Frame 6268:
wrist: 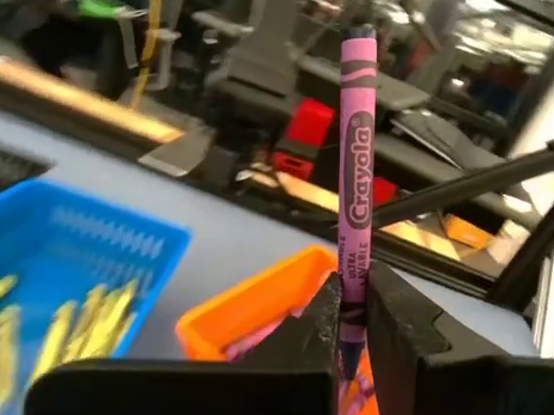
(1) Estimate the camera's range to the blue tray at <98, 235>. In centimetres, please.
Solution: approx. 27.6 cm
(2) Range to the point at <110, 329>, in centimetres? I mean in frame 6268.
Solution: approx. 24.2 cm
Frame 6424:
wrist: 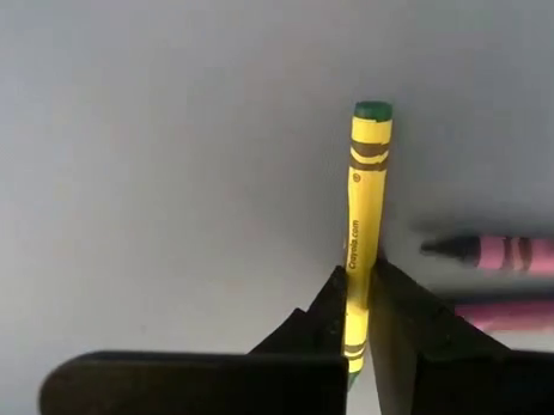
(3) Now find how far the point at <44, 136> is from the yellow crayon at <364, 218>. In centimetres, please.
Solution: approx. 9.2 cm
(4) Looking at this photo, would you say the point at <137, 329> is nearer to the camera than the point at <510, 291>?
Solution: no
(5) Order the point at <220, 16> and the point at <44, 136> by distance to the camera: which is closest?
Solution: the point at <220, 16>
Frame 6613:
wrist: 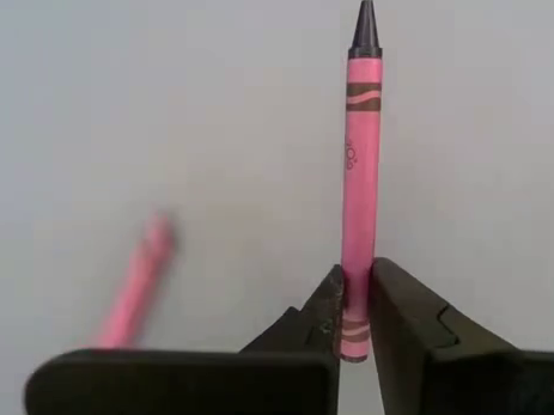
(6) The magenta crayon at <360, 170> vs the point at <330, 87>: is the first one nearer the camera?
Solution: yes
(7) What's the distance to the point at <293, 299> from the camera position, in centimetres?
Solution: approx. 13.0 cm
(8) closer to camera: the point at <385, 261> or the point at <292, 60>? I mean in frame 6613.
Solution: the point at <385, 261>
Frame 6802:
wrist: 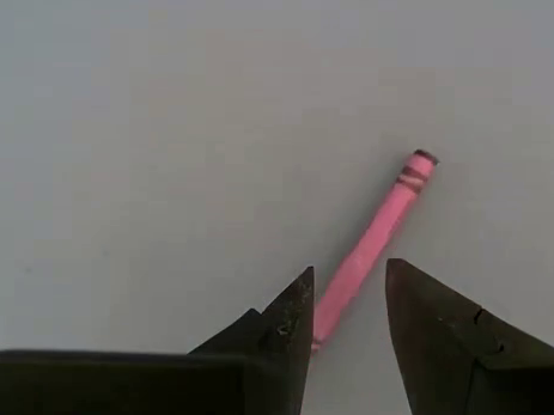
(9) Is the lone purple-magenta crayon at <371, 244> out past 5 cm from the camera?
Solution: yes
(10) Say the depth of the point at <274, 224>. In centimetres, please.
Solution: approx. 13.2 cm
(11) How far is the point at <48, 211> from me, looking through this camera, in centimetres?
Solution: approx. 13.9 cm
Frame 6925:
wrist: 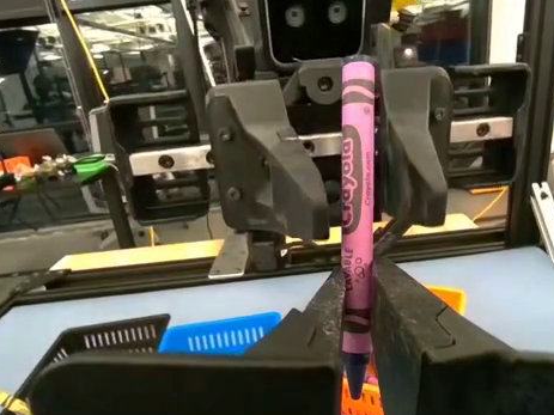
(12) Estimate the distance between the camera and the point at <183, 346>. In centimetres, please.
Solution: approx. 38.4 cm
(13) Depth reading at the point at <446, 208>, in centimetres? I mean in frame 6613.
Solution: approx. 13.1 cm
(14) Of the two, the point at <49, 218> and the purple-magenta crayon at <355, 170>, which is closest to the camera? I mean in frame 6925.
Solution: the purple-magenta crayon at <355, 170>
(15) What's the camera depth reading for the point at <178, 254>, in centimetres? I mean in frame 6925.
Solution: approx. 66.2 cm
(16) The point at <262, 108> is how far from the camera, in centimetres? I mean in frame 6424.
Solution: approx. 9.6 cm
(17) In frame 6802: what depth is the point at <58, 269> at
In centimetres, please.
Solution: approx. 13.7 cm
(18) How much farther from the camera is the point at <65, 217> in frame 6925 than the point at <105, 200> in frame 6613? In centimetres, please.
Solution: 323.4 cm
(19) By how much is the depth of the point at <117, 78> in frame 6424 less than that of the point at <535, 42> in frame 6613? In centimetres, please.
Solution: 3.7 cm
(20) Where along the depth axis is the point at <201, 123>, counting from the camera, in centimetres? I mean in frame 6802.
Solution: approx. 13.6 cm
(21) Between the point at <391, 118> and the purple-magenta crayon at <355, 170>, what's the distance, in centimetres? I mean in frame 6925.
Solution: approx. 5.1 cm
